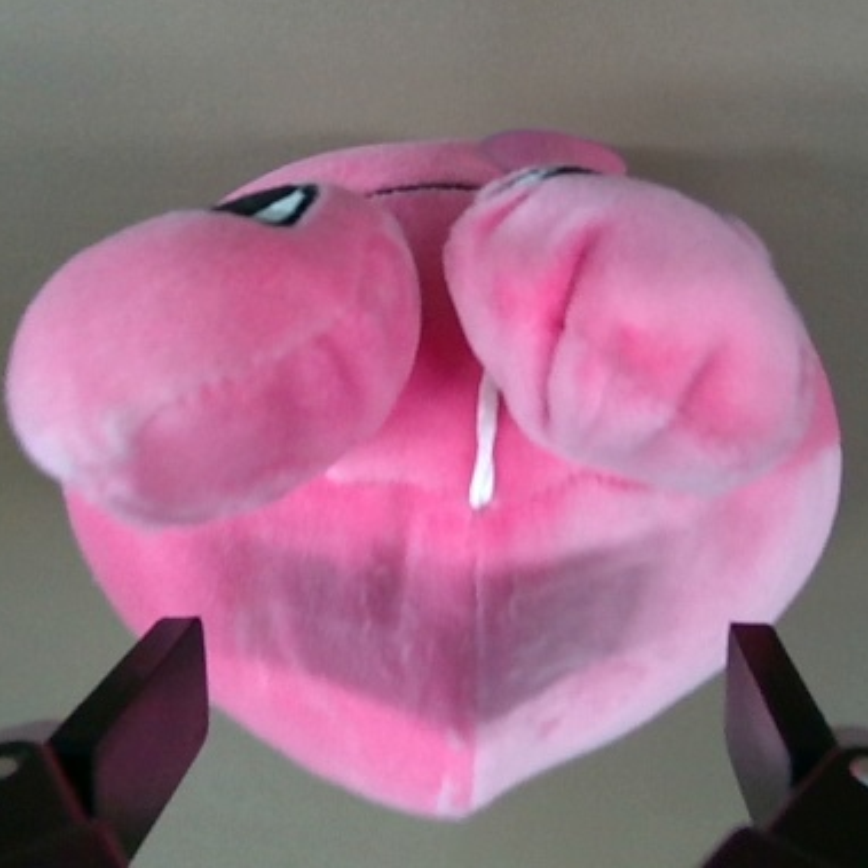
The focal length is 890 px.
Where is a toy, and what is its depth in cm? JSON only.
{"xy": [466, 427], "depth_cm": 13.6}
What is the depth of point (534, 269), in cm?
10.5
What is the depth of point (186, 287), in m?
0.097
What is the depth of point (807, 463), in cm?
19.0
